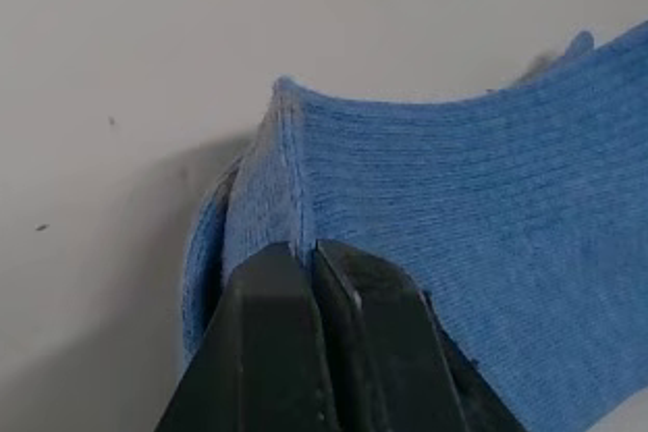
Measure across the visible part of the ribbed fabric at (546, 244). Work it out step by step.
Physical size ≈ 7.0 cm
Edges: (509, 90), (590, 423)
Size in the image = √((590 − 509)² + (423 − 90)²) = 343 px
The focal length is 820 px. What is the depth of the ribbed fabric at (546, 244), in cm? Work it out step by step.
Depth = focal length × physical size ÷ size in the image = 820 × 7.0 ÷ 343 = 16.7 cm
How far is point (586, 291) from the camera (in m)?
0.175
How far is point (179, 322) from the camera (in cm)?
13.8
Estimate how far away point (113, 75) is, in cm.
16.3
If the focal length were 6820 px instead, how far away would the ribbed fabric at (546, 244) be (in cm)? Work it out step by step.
Depth = focal length × physical size ÷ size in the image = 6820 × 7.0 ÷ 343 = 139.2 cm
